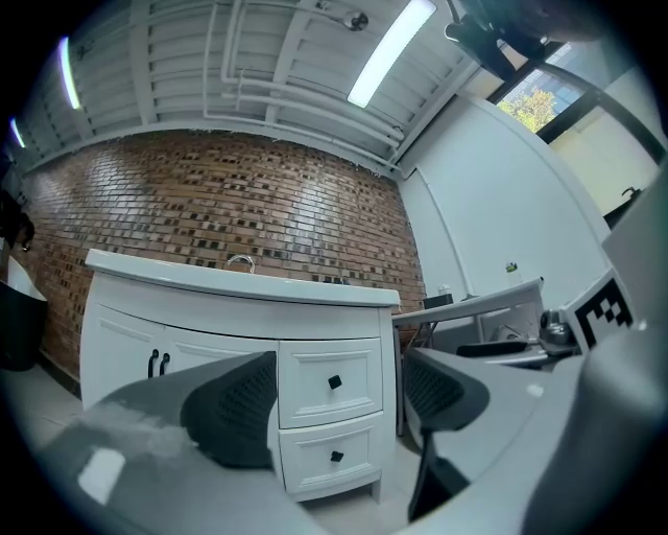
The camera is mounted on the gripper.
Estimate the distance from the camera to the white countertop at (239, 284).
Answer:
12.6 inches.
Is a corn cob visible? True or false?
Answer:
False.
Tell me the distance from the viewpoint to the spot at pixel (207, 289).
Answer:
11.8 inches.
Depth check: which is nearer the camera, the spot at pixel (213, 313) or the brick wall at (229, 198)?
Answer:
The spot at pixel (213, 313).
